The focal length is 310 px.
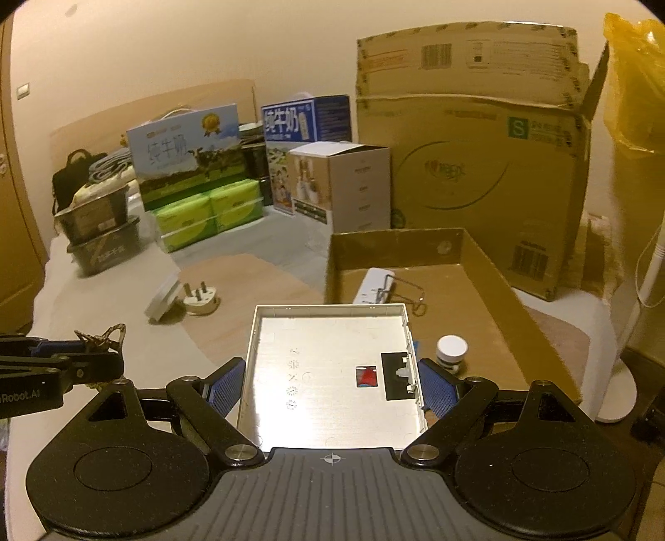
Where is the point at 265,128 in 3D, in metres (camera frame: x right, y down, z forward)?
(-0.159, -0.385, 0.668)

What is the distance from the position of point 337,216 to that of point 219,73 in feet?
5.646

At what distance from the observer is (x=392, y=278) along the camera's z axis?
0.427 meters

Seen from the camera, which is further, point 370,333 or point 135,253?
point 135,253

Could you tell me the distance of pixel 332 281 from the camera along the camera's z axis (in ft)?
1.309

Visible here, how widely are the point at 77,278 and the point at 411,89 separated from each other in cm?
81.6

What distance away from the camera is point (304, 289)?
0.463 meters

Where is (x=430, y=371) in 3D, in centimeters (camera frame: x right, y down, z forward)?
(3.9, 3.3, 11.7)

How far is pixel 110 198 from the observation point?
1.795 ft

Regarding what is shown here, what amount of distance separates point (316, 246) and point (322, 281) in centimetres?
10.0

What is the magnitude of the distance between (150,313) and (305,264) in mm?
266

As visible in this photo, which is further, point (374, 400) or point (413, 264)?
point (413, 264)

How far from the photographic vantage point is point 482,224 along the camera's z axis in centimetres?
42.0

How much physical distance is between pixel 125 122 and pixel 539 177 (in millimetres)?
1816

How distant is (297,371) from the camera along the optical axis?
138 mm

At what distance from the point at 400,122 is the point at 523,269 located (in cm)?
30.2

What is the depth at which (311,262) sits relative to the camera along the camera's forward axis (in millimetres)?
531

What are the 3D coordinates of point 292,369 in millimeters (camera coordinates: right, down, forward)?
(-18, 37, 139)

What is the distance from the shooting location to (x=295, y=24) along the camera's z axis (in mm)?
1189

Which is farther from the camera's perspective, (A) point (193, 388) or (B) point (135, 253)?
(B) point (135, 253)

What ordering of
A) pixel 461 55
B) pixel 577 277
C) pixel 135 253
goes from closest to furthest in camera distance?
1. pixel 461 55
2. pixel 577 277
3. pixel 135 253

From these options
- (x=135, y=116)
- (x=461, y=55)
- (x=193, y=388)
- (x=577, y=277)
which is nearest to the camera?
(x=193, y=388)

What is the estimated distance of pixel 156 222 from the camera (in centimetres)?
58.1
